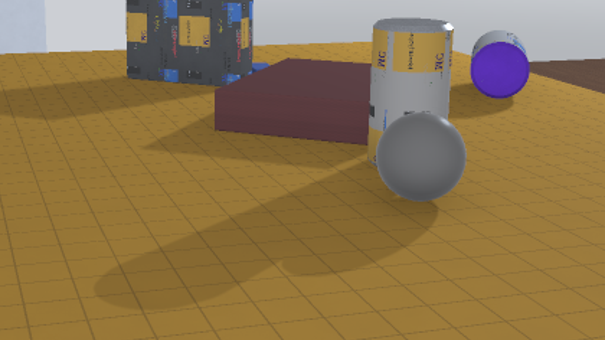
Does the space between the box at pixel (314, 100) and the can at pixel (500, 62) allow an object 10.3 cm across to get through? nope
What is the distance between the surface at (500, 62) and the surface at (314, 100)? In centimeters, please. 31.0 cm
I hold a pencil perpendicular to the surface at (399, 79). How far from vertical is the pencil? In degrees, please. 90°
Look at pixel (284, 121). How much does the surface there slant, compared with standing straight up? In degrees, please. 0°
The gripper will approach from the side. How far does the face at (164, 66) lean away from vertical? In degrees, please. 0°
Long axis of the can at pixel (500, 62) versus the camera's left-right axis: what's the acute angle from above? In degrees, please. 80°
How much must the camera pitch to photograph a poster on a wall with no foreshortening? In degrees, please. 15°
